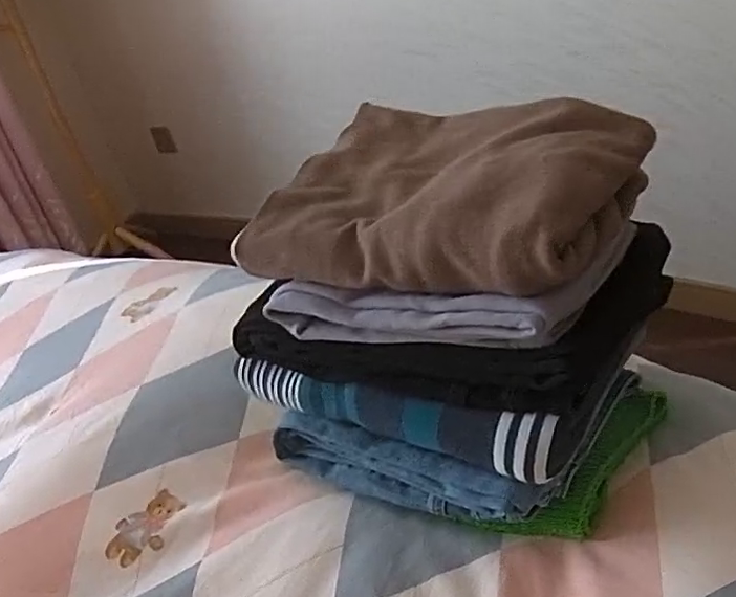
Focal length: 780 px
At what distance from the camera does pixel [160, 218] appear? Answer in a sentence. Seen from the camera, pixel [160, 218] lies at a depth of 2.42 metres.
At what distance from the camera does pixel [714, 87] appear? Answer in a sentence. Seen from the camera, pixel [714, 87] lies at a depth of 1.27 metres.
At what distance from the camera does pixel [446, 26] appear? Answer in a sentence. Seen from the camera, pixel [446, 26] lies at a depth of 1.52 metres.
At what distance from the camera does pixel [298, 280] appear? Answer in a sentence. Seen from the camera, pixel [298, 280] lies at a depth of 0.53 metres.
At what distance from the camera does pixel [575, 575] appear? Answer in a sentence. Seen from the camera, pixel [575, 575] lies at a depth of 0.50 metres.
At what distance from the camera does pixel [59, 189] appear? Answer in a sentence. Seen from the camera, pixel [59, 189] lies at a depth of 2.17 metres.
